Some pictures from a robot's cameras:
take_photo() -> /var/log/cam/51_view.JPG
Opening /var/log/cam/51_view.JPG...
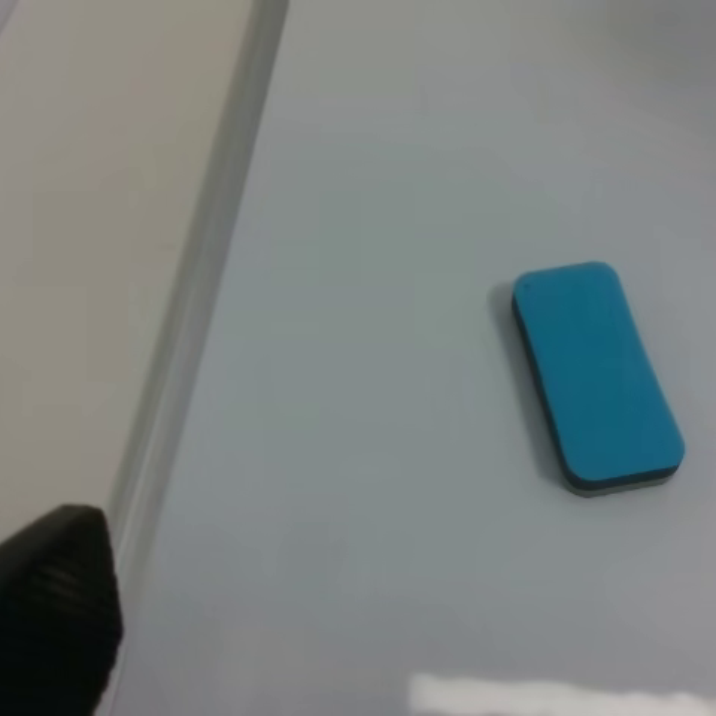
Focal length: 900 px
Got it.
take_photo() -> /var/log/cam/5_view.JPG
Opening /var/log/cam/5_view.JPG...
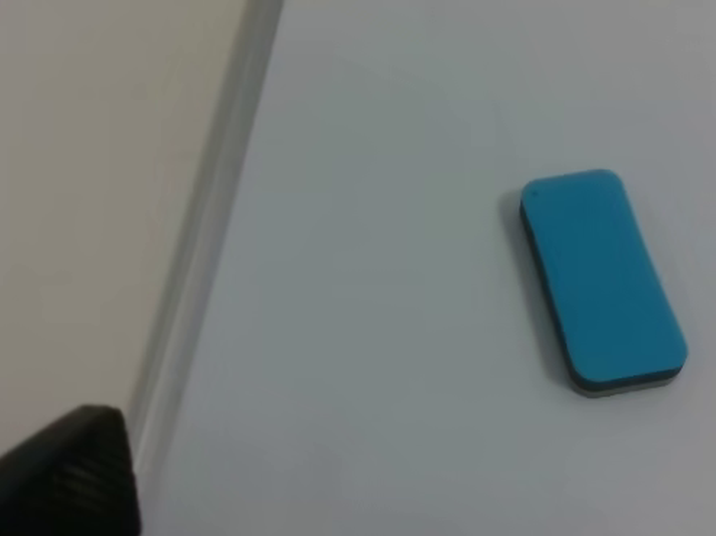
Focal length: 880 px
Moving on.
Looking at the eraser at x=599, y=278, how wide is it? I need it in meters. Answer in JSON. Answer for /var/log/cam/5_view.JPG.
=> {"answer_m": 0.05}
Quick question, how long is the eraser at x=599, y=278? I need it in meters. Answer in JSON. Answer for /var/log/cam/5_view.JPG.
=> {"answer_m": 0.11}
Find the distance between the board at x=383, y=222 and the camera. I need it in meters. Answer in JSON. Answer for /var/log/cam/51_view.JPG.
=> {"answer_m": 0.46}
